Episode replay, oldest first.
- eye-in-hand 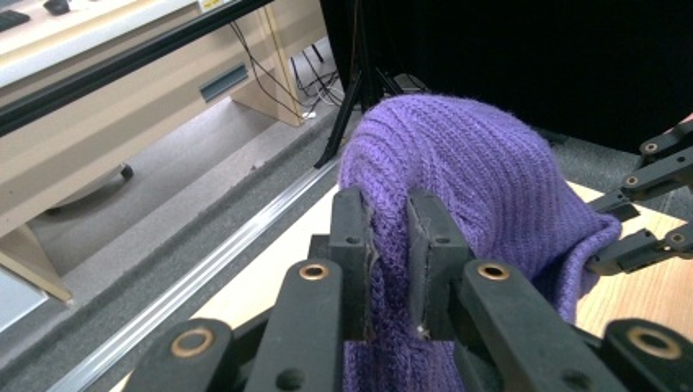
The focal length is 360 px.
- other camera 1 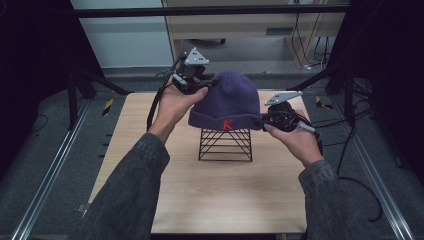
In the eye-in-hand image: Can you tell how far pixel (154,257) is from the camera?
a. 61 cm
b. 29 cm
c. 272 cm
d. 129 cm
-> d. 129 cm
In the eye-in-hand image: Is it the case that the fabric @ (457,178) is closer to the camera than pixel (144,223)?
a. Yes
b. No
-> a. Yes
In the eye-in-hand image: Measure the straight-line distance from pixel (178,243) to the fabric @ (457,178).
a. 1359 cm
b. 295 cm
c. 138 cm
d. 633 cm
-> c. 138 cm
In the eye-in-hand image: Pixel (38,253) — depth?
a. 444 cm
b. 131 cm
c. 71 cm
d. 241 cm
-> b. 131 cm
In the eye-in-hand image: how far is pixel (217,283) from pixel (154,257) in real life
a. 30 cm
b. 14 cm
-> a. 30 cm
